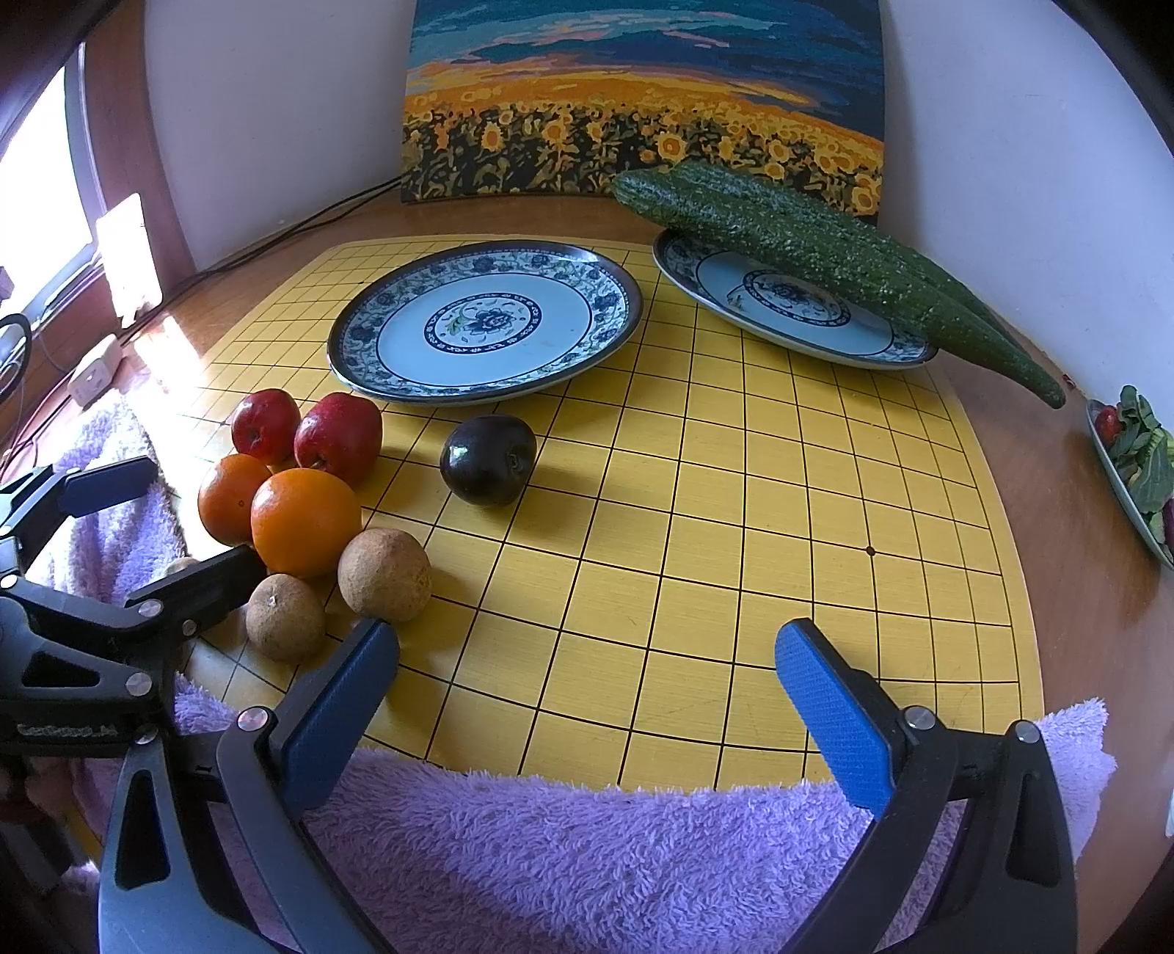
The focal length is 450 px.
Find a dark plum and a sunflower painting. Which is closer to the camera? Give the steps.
Dark plum: at (486, 459), depth ≈ 12.4 cm
Sunflower painting: at (552, 120), depth ≈ 32.0 cm
Compare the depths: 12.4 < 32.0
Answer: dark plum
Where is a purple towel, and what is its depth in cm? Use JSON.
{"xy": [470, 862], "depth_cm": 6.4}
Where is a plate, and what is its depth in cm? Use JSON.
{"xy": [478, 323], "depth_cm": 19.9}
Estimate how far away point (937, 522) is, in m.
0.137
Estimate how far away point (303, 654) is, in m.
0.099
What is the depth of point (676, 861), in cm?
6.8
